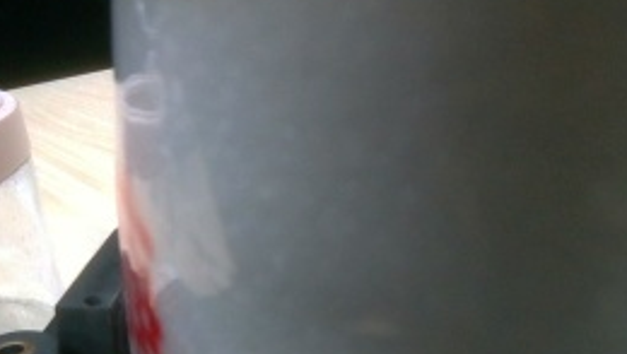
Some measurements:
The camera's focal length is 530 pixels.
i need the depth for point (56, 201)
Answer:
Roughly 30.3 cm.
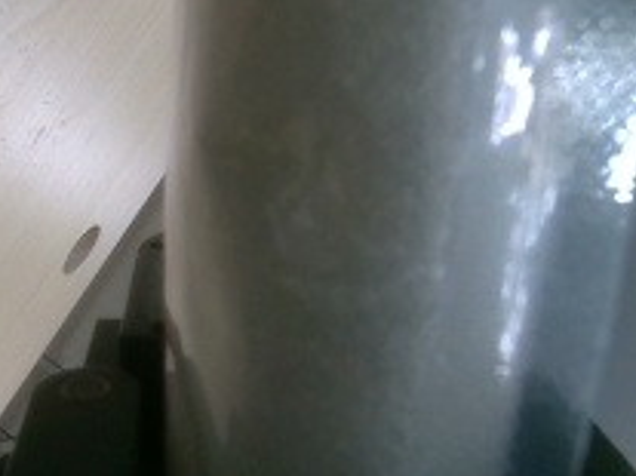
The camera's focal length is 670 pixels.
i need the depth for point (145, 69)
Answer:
Roughly 47.9 cm.
